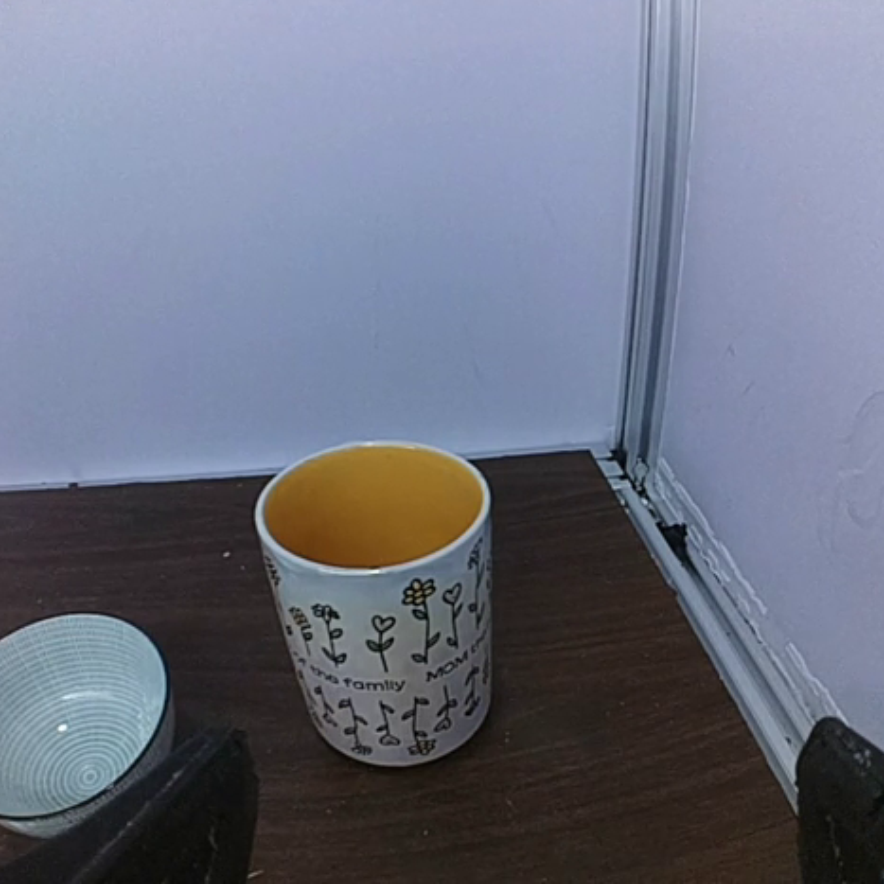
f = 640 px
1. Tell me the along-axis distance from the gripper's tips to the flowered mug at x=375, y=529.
172 mm.
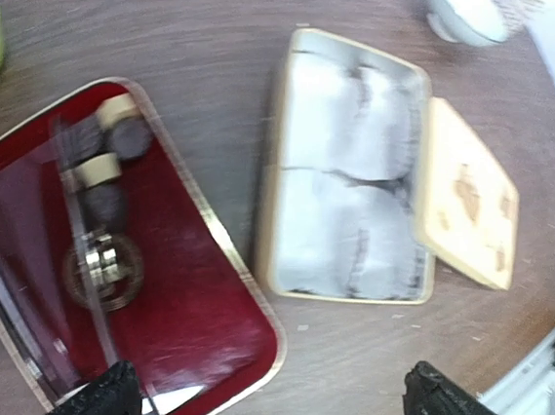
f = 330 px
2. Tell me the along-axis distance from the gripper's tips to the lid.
153 mm.
